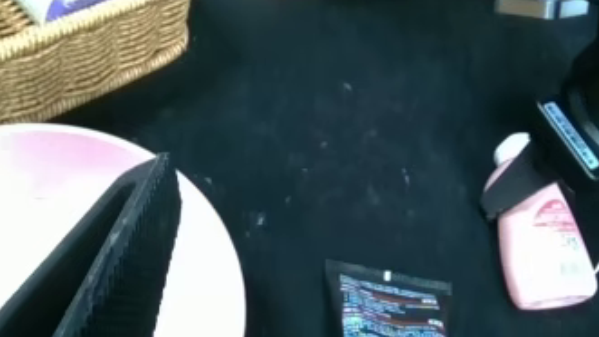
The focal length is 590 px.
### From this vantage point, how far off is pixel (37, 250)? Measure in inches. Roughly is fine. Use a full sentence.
Along the camera's viewing axis, pixel (37, 250) is 11 in out.

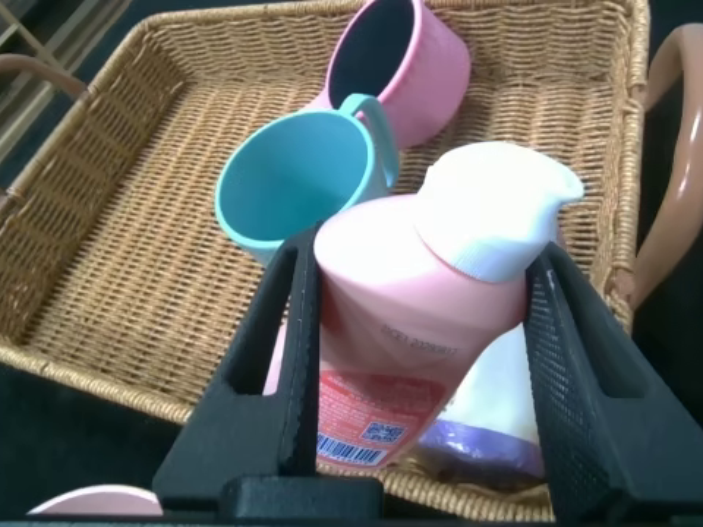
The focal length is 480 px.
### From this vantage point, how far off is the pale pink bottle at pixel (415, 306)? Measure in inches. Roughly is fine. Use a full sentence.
Along the camera's viewing axis, the pale pink bottle at pixel (415, 306) is 4 in out.

